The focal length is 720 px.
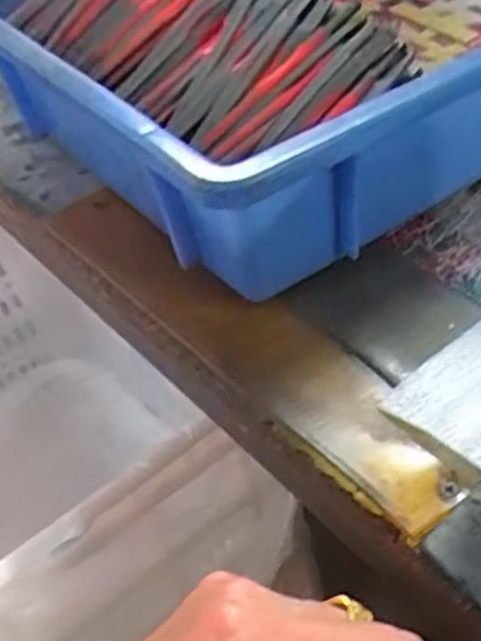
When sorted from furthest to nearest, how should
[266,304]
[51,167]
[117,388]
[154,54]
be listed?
[117,388] > [51,167] > [154,54] > [266,304]

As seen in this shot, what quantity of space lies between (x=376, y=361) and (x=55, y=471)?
523mm

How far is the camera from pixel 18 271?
724 millimetres

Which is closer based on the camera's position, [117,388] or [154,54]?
[154,54]

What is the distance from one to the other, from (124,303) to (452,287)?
0.167m

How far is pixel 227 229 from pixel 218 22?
5.21 inches

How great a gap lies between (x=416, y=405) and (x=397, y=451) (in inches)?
0.90

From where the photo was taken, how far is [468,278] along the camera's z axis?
1.168ft

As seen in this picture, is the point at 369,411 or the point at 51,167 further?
the point at 51,167

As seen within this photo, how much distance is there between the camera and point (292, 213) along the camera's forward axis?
320 mm

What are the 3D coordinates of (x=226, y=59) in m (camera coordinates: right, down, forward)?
(-0.004, -0.120, 0.374)

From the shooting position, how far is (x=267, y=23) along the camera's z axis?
1.210ft

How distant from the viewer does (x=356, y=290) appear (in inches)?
14.05

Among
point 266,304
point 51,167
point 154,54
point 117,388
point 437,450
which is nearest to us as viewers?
point 437,450

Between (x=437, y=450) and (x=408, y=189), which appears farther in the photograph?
(x=408, y=189)

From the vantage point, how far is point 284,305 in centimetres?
35.2

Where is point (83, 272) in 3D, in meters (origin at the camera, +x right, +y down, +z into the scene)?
(-0.082, -0.023, 0.415)

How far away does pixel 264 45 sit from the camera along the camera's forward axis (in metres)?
0.363

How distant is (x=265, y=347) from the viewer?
0.339m

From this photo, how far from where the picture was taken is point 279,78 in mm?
350

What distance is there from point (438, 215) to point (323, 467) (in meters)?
0.173

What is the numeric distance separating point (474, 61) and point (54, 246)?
237 mm

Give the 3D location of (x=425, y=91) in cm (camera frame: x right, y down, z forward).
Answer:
(8.0, -9.6, 32.5)
